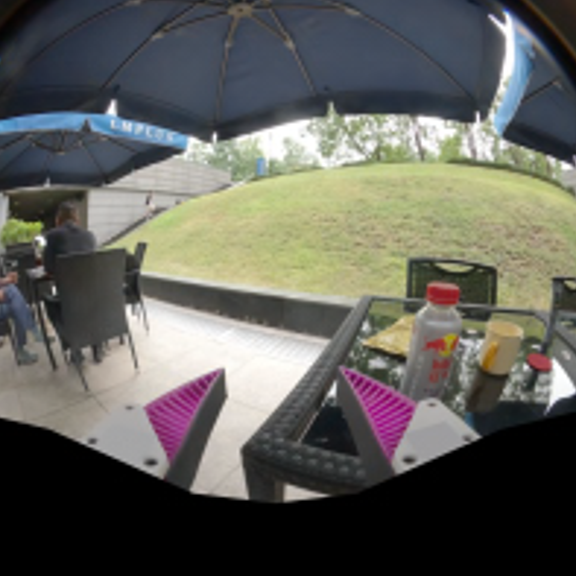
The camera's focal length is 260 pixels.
the surface at x=229, y=71 camera depth (feet)	4.6
the surface at x=191, y=255 camera depth (feet)	14.7
the surface at x=451, y=340 camera depth (feet)	0.8
the surface at x=261, y=346 camera depth (feet)	7.1
the surface at x=334, y=229 camera depth (feet)	12.8
